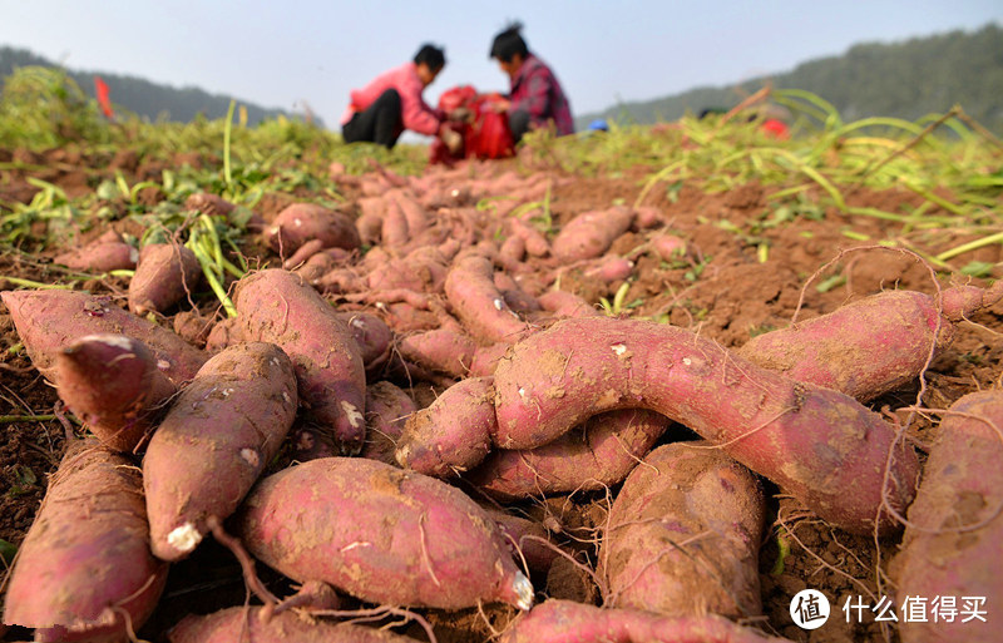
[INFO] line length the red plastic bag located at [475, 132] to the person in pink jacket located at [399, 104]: 61 centimeters
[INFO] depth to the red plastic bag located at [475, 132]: 406 centimeters
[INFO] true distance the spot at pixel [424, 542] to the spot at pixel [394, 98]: 359 centimeters
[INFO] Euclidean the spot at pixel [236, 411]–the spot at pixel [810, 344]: 140 centimeters
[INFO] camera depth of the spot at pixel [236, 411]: 130 centimeters
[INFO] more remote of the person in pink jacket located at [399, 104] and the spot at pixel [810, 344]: the person in pink jacket located at [399, 104]
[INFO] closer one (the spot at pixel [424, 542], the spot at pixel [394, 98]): the spot at pixel [424, 542]
